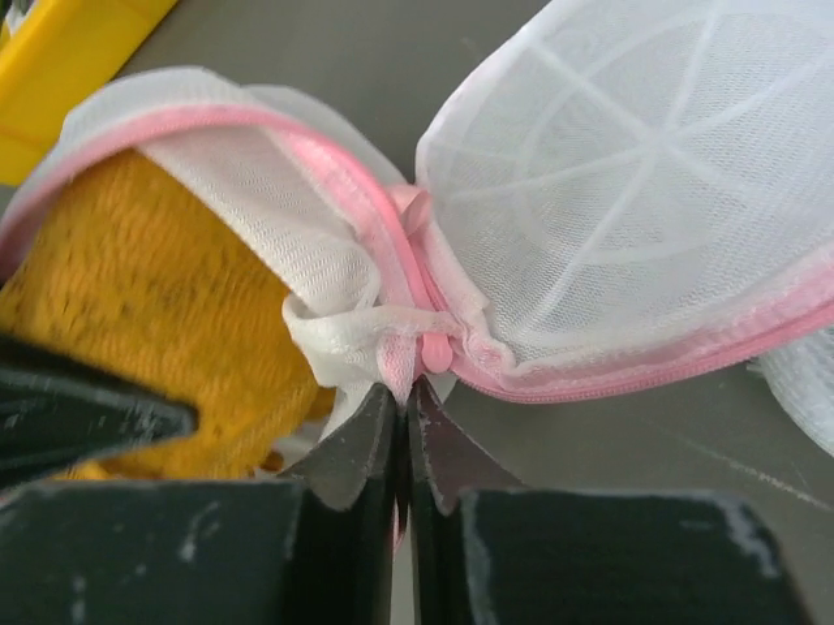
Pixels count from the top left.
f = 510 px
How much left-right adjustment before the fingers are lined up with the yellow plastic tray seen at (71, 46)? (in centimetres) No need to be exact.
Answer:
left 21
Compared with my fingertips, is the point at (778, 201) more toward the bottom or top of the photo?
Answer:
top
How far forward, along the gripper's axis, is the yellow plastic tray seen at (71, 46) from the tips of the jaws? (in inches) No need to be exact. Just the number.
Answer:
10
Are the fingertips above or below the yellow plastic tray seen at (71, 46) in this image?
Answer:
below
